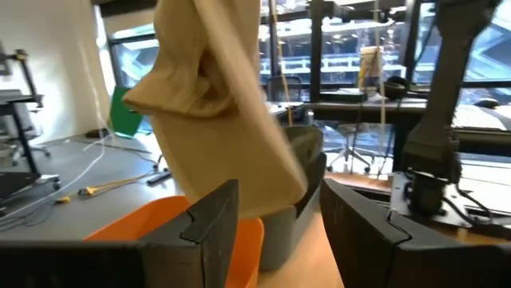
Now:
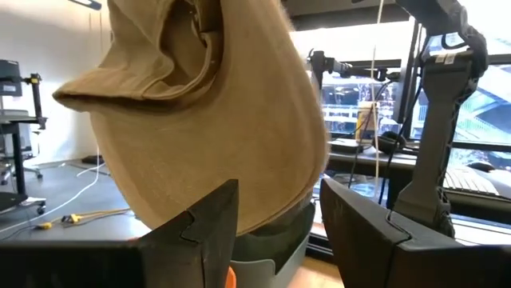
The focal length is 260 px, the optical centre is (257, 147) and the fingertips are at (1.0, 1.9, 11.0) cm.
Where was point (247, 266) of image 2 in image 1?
[272, 213]
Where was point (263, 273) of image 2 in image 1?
[286, 218]
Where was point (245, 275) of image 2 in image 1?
[272, 221]
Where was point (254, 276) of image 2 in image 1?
[278, 222]
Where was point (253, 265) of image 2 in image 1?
[278, 212]
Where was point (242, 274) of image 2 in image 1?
[269, 221]
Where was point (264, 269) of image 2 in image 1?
[287, 214]
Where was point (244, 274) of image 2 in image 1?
[271, 221]
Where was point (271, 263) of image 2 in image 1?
[292, 209]
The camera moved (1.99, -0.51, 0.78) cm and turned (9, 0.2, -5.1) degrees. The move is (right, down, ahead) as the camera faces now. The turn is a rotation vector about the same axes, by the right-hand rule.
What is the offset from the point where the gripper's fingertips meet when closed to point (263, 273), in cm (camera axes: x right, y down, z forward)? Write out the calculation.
Match in image 1: (286, 218)
Lens distortion: small
Corrected for the turn = (286, 218) rotated by (-9, -0.2, 5.1) degrees = (278, 267)
Parallax in x = 278 − 263 = 15 px
Pixels from centre = 278 − 257 = 21 px
Depth = (focal length × move right − pixels from centre × move ahead) / parallax = (260 × 1.99 − 21 × 0.78) / 15 = (517.4 − 16.38) / 15 = 501.02 / 15 = 33.4 cm
Right of the camera = (x − centre x) × depth / focal length = (263 − 257) × 33.4 / 260 = 0.8 cm
Down from the camera = (y − centre y) × depth / focal length = (273 − 147) × 33.4 / 260 = 16.2 cm
Offset = (right, down, depth) − fingertips = (0.8, 16.2, 33.4) − (1.0, 1.9, 11.0) = (-0.2, 14.3, 22.4) cm
Between the fingers? no
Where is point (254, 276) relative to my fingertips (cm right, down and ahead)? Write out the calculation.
Match in image 1: (278, 222)
Lens distortion: small
Corrected for the turn = (278, 222) rotated by (-9, -0.2, 5.1) degrees = (269, 270)
Parallax in x = 269 − 254 = 15 px
Pixels from centre = 269 − 257 = 12 px
Depth = (focal length × move right − pixels from centre × move ahead) / parallax = (260 × 1.99 − 12 × 0.78) / 15 = (517.4 − 9.36) / 15 = 508.04 / 15 = 33.9 cm
Right of the camera ≈ -0.5 cm
Down from the camera ≈ 17.0 cm
Offset = (right, down, depth) − fingertips = (-0.5, 17.0, 33.9) − (1.0, 1.9, 11.0) = (-1.5, 15.1, 22.9) cm
Between the fingers? no
